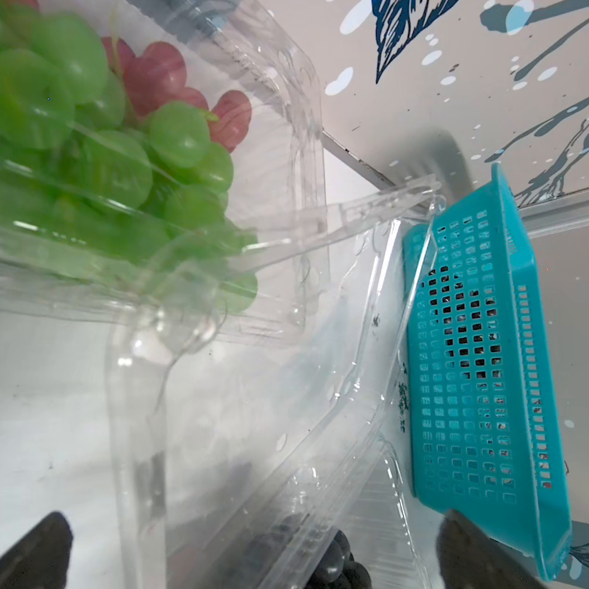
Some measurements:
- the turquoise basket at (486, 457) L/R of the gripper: right
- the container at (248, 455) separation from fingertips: 12.2cm
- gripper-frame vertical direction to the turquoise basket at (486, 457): down
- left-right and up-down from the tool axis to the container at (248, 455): 0.2cm to the left; 7.6cm down
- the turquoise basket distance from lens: 32.5cm
